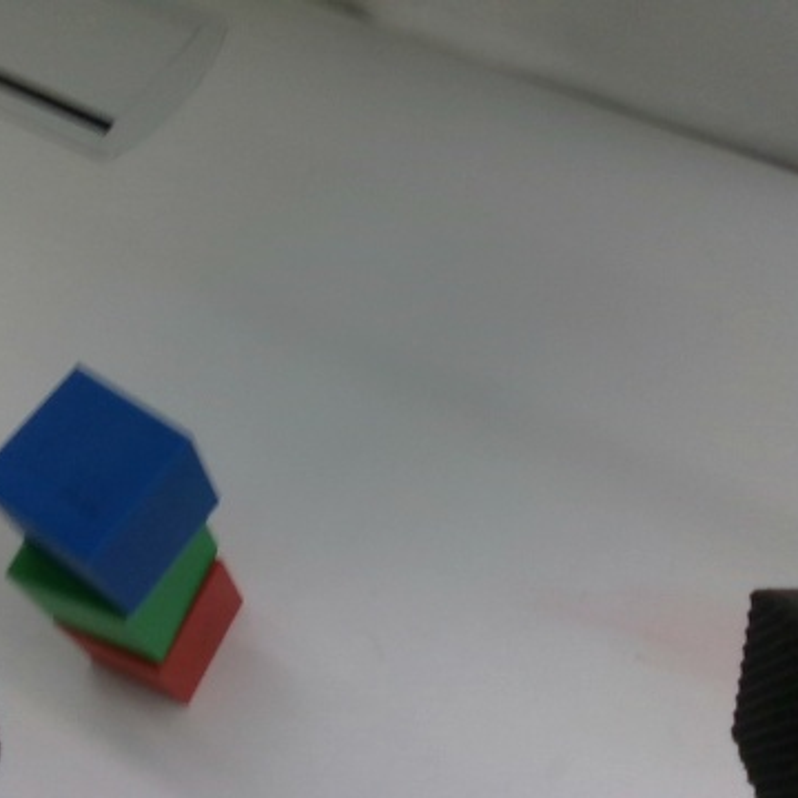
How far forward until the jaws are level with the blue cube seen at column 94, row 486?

17.5 cm.

